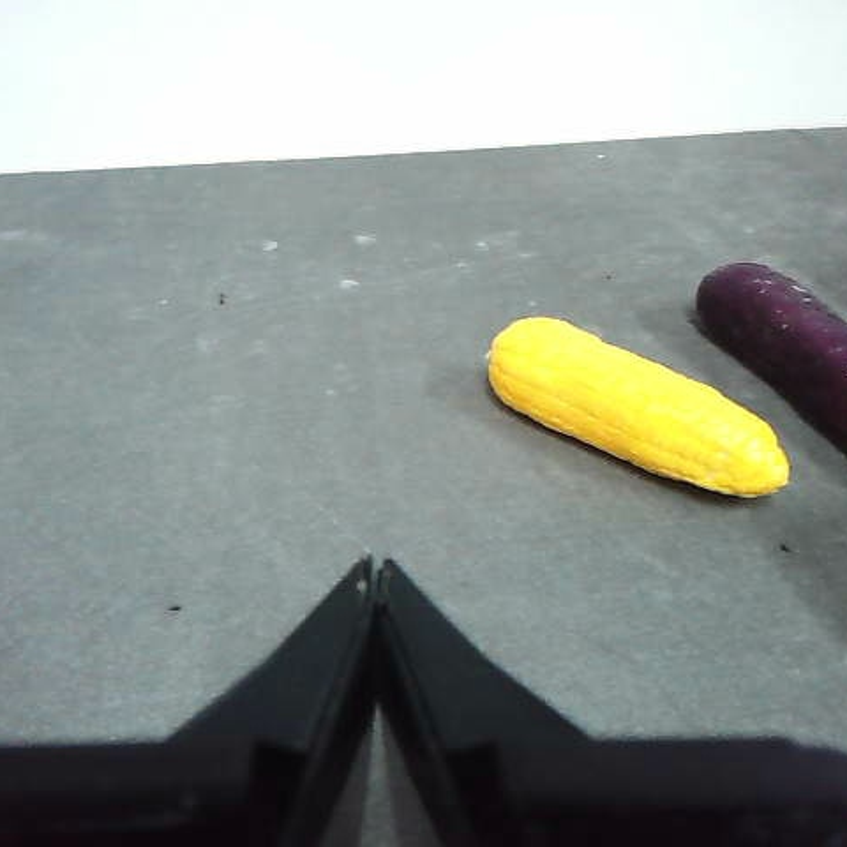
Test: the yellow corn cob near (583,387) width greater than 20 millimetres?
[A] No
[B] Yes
B
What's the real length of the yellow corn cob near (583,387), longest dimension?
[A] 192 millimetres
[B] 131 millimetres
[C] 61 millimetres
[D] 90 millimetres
B
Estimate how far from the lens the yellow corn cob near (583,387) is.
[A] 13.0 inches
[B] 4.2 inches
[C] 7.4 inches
A
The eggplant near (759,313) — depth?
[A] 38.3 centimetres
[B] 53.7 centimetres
A
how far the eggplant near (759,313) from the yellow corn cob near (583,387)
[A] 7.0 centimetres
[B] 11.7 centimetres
B
